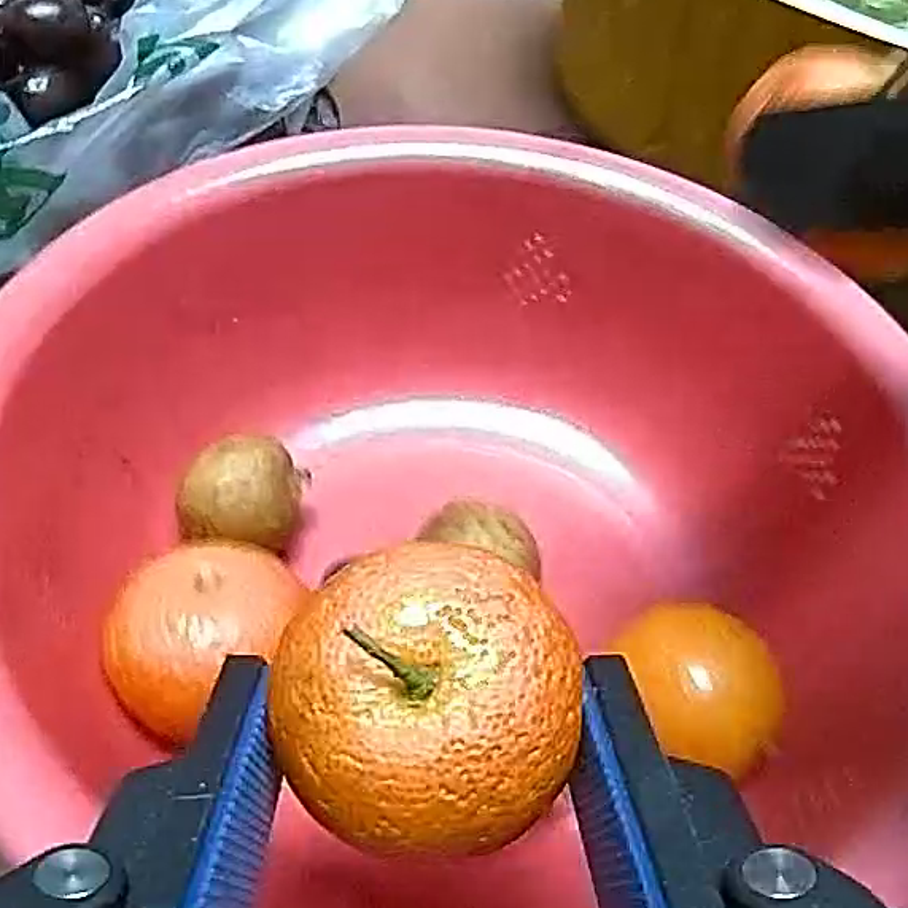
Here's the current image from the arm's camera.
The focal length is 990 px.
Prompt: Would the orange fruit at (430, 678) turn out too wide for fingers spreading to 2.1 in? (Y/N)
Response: N

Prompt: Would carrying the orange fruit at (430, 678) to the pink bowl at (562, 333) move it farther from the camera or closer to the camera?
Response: farther

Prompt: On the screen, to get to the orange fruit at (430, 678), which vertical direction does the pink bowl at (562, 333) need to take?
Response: down

